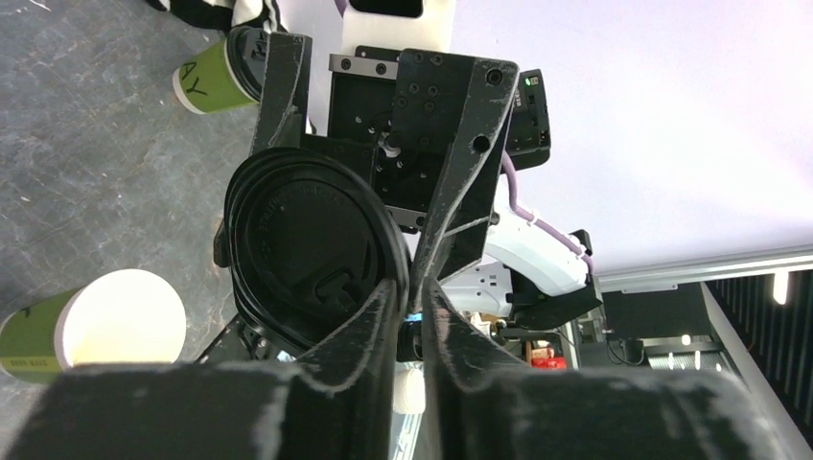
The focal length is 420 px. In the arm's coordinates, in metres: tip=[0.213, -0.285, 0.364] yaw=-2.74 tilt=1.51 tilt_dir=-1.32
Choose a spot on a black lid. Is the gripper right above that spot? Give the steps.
Black lid: at (317, 246)
Spot straight below the gripper: (295, 303)
Gap right in the picture ~ -0.009 m (as if seen from straight overhead; perspective puts the point's pixel right of the landing spot)
Gap up in the picture ~ 0.019 m
Picture right, in the arm's axes = (cos(yaw), sin(yaw)) = (cos(-2.74), sin(-2.74)) = (-0.920, -0.391)
Picture up, in the arm's axes = (-sin(yaw), cos(yaw)) = (0.391, -0.920)
Move = gap right * picture right + gap up * picture up = -0.009 * (-0.920, -0.391) + 0.019 * (0.391, -0.920) = (0.016, -0.014) m
New position = tip + move = (0.213, -0.285) + (0.016, -0.014) = (0.229, -0.299) m
Distance to move = sqrt(0.016**2 + (-0.014)**2) = 0.021 m
Lined up (within 0.02 m)? 0.021 >= 0.02, so no
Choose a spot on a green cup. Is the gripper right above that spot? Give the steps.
Green cup: at (219, 80)
Spot straight below the gripper: (295, 303)
Gap right in the picture ~ 0.081 m (as if seen from straight overhead; perspective puts the point's pixel left of the landing spot)
Gap up in the picture ~ 0.332 m
Picture right, in the arm's axes = (cos(yaw), sin(yaw)) = (cos(-2.74), sin(-2.74)) = (-0.920, -0.391)
Picture up, in the arm's axes = (-sin(yaw), cos(yaw)) = (0.391, -0.920)
Move = gap right * picture right + gap up * picture up = 0.081 * (-0.920, -0.391) + 0.332 * (0.391, -0.920) = (0.055, -0.337) m
New position = tip + move = (0.213, -0.285) + (0.055, -0.337) = (0.268, -0.622) m
Distance to move = sqrt(0.055**2 + (-0.337)**2) = 0.341 m
Lined up (within 0.02 m)? 0.341 >= 0.02, so no
